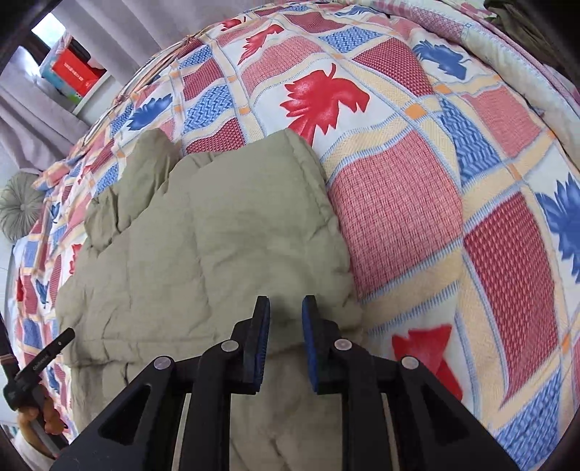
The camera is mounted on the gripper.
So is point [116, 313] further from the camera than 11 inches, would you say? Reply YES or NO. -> NO.
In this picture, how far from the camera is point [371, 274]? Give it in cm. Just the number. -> 14.5
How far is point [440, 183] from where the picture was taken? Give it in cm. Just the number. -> 13.1
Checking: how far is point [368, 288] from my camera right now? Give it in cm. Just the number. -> 14.4
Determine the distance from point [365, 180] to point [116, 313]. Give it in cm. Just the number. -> 27.3
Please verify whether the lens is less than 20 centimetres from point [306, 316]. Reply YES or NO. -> YES.
